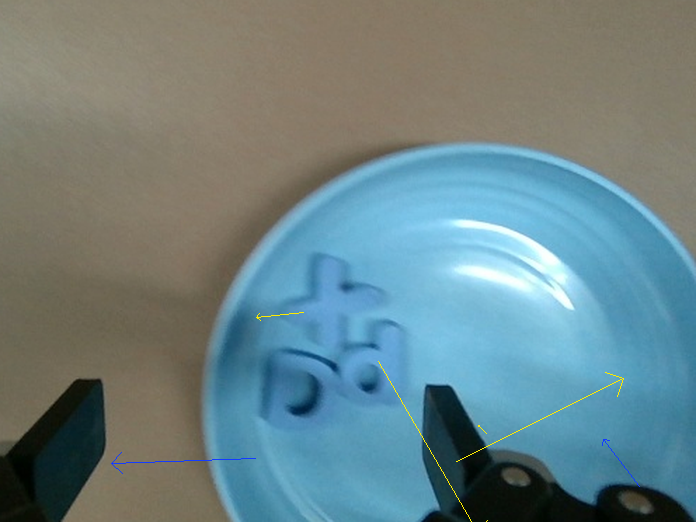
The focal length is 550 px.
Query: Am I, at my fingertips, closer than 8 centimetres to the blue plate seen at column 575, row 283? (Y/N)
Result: N
